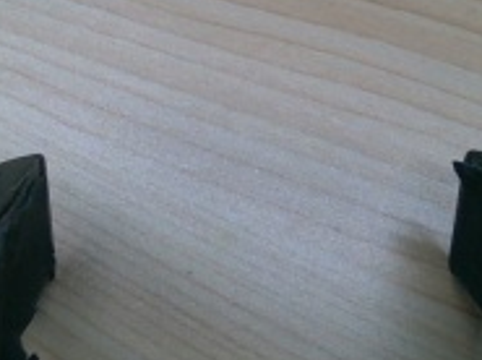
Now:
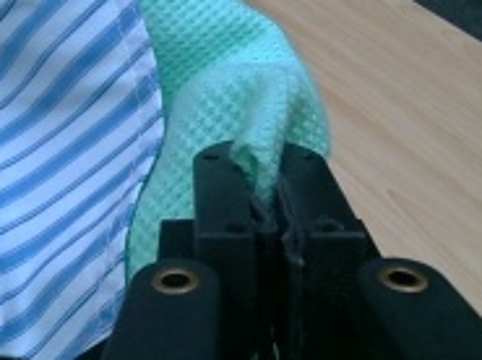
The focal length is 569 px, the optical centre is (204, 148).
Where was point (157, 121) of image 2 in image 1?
out of view
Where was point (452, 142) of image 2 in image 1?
out of view
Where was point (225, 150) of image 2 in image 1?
moved
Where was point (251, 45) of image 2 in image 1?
moved
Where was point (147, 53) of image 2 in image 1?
out of view
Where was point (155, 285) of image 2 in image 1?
on the gripper
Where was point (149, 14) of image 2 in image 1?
out of view
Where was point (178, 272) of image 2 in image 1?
on the gripper
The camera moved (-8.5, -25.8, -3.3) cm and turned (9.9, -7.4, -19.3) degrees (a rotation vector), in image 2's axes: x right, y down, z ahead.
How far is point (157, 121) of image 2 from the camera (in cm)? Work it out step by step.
In image 1: out of view, so can't triangulate
Depth by eye: about 12.1 cm
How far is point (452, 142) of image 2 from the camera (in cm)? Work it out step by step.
In image 1: out of view, so can't triangulate
Depth by eye: about 38.6 cm
